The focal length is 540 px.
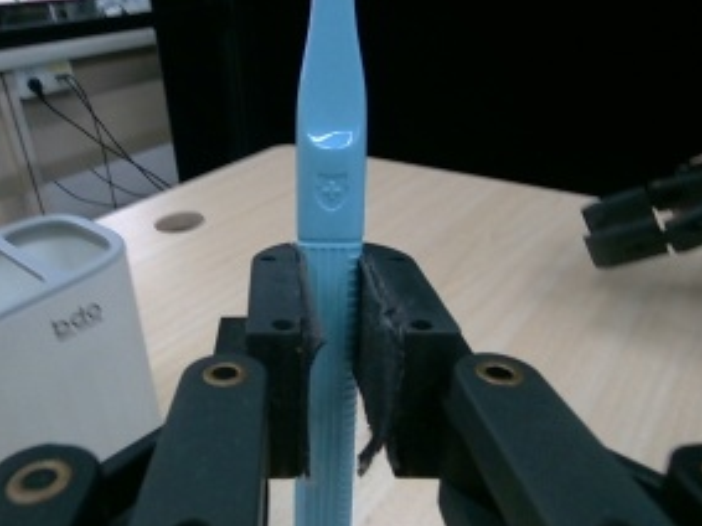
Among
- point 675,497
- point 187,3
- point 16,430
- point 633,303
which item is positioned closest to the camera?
point 675,497

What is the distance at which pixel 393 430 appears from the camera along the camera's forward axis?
0.081 meters

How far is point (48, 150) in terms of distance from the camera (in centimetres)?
142.8

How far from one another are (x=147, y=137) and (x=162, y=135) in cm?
5.4

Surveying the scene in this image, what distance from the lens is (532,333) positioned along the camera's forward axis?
354mm

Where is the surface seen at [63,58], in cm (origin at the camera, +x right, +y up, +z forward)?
(-77.3, 55.3, 134.4)

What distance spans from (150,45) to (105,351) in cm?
157.9

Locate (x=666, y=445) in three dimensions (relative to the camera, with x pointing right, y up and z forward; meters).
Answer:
(0.150, -0.088, 0.281)

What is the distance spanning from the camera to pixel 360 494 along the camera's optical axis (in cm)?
25.6

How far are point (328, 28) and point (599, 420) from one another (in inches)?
10.68

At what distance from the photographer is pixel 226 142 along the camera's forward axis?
1475 mm

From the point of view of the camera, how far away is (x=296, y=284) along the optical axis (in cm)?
8.8

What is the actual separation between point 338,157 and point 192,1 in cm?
137.6

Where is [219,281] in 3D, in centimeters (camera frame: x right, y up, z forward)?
(-10.3, -1.5, 41.2)

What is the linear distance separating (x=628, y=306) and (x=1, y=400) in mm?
368

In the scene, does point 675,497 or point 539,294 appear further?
point 539,294

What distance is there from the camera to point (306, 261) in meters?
0.099

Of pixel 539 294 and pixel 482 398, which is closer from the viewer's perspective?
pixel 482 398

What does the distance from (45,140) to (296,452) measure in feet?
5.339

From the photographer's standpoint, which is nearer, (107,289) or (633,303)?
(107,289)

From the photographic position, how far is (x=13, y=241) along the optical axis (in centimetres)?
23.3

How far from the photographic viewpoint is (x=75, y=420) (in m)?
0.214

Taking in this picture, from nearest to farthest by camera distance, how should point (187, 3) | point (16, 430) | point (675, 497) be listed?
1. point (675, 497)
2. point (16, 430)
3. point (187, 3)
